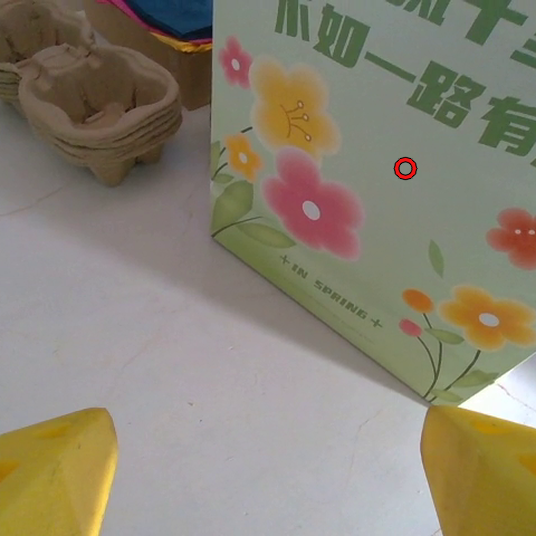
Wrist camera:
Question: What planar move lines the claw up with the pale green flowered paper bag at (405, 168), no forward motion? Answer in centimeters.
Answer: To line the gripper up with the pale green flowered paper bag at (405, 168), it should move 5.8 centimetres to the right and 3.0 centimetres up.

